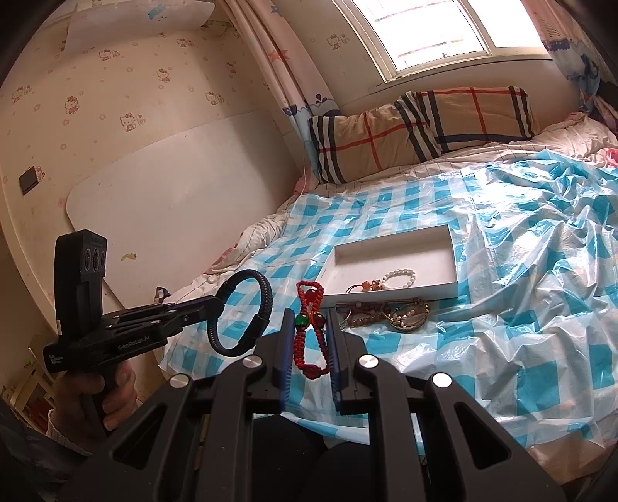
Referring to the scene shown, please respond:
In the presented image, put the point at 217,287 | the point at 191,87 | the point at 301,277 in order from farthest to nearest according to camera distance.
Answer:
the point at 191,87, the point at 217,287, the point at 301,277

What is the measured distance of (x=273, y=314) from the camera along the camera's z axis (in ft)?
1.758

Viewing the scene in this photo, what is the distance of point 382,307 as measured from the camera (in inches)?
15.66

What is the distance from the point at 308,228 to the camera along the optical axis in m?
0.901

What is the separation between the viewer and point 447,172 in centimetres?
76.0

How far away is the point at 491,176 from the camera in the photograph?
0.579m

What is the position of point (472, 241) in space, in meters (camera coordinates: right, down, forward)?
(0.330, -0.036, 0.400)

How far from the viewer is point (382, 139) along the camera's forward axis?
0.982 m

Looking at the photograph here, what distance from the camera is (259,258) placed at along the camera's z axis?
0.826 m

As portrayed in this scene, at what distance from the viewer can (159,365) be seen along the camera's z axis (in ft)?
1.709

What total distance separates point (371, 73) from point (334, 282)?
1.163 m

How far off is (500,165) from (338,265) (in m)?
0.681

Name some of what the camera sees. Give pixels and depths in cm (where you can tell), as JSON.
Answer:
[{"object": "white board", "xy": [174, 185], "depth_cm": 87.0}, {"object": "tray", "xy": [448, 247], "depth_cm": 44.0}, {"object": "red woven bracelet", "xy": [302, 326]}]

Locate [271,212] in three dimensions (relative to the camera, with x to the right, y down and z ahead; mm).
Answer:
(-222, -264, 1324)

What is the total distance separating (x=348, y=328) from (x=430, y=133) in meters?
0.991

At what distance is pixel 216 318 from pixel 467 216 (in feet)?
1.837

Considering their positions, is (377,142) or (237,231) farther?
(237,231)

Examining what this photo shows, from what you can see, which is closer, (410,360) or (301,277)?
(410,360)
